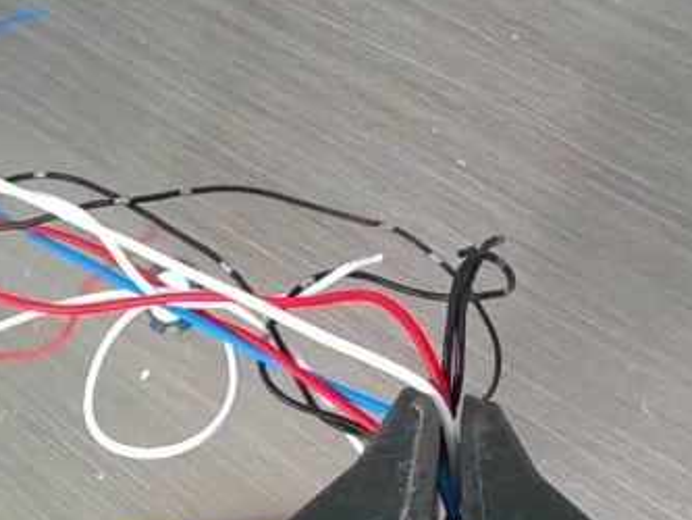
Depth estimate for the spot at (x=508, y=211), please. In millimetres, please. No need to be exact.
417 mm
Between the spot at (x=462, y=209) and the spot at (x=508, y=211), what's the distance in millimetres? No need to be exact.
23 mm
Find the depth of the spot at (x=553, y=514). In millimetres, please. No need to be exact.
89 mm
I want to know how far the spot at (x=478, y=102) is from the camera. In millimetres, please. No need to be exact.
429 mm
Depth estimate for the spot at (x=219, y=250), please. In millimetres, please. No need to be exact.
486 mm
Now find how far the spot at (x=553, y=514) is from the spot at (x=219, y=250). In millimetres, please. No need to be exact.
407 mm
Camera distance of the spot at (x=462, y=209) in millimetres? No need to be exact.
427 mm
